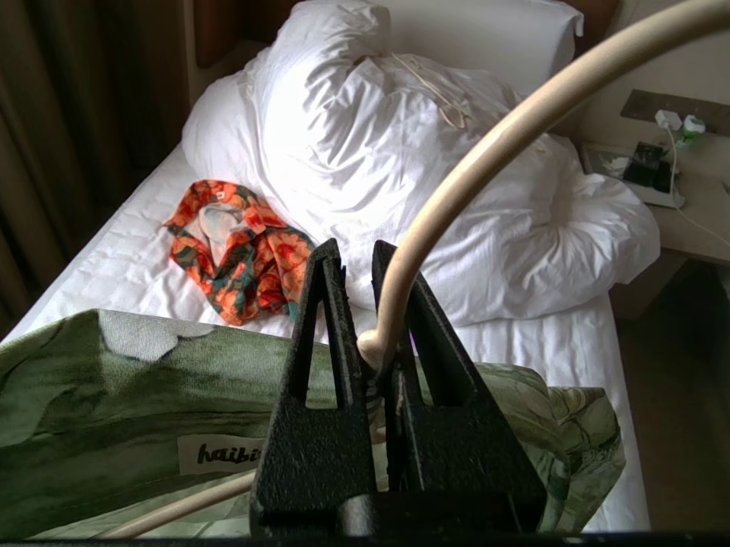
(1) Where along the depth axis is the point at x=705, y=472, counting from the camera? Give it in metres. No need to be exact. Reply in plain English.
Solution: It's 1.7 m away.
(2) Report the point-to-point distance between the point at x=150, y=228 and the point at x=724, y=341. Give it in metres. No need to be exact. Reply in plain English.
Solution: The distance is about 1.8 m.
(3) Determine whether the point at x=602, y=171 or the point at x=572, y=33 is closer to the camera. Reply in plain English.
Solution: Going with the point at x=572, y=33.
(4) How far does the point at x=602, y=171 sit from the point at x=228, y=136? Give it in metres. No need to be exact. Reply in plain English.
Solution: approx 1.2 m
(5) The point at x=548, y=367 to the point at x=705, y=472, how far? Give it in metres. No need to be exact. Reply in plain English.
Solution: Close to 1.1 m.
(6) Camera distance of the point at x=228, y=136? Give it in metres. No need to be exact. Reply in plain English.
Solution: Roughly 1.1 m.
